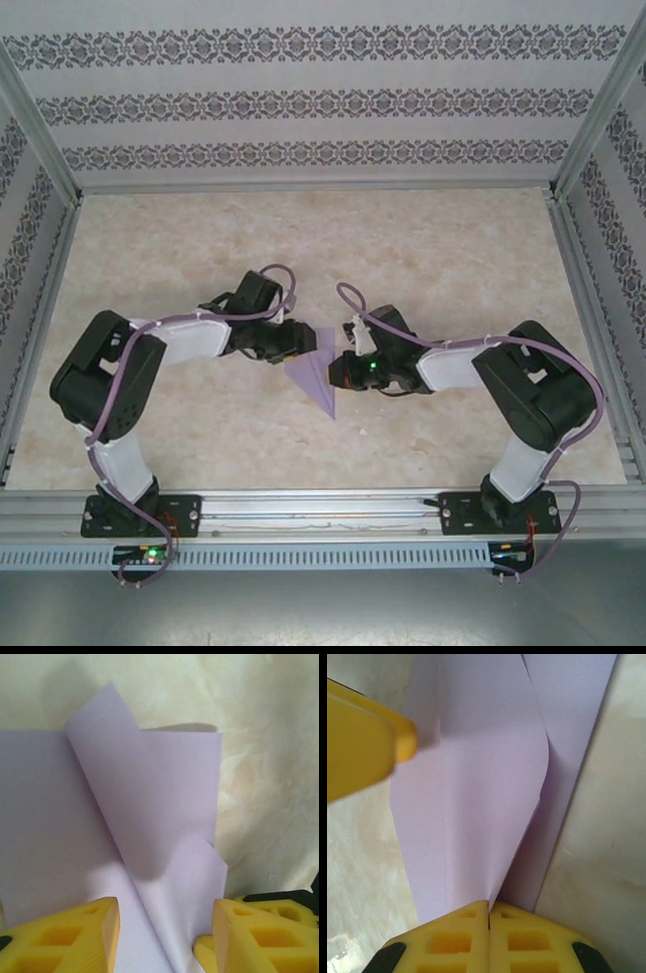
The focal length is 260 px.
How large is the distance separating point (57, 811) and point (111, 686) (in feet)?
0.150

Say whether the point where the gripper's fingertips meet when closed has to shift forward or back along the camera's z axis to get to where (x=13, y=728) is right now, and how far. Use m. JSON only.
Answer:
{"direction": "back", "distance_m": 0.020}

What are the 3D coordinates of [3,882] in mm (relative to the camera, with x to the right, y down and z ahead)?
(-48, 21, 80)

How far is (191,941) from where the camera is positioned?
5.51 inches

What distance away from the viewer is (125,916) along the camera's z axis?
113mm

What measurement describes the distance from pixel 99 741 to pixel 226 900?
0.068 metres

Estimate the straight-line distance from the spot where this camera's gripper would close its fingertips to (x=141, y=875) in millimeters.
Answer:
21

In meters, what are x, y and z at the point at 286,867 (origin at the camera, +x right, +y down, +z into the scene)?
(0.102, 0.044, 0.207)

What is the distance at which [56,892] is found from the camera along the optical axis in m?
0.091

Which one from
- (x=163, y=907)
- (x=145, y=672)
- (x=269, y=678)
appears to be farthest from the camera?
(x=269, y=678)

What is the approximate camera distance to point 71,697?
0.081 m

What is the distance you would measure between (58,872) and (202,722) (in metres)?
0.086

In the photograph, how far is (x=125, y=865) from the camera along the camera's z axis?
0.107m

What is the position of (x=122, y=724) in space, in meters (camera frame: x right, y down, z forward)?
(-0.013, -0.031, 0.092)

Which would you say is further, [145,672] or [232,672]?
[232,672]

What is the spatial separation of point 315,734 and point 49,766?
18.9 centimetres

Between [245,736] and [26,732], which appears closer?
[26,732]

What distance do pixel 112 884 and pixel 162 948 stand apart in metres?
0.053

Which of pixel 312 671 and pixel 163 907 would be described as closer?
pixel 163 907

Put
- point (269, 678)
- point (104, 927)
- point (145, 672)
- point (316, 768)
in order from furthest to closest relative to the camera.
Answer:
1. point (316, 768)
2. point (269, 678)
3. point (145, 672)
4. point (104, 927)

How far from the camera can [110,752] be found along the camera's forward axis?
0.091m

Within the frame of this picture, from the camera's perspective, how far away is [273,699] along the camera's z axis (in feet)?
0.484

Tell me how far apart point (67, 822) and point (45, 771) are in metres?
0.018

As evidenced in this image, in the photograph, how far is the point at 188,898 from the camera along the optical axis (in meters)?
0.135

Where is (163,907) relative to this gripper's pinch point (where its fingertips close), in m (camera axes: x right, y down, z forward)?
(-0.001, 0.008, 0.025)

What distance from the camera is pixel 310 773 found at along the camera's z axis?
19.8 centimetres

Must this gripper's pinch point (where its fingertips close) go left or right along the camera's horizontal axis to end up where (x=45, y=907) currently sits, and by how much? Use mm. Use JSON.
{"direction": "left", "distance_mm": 42}
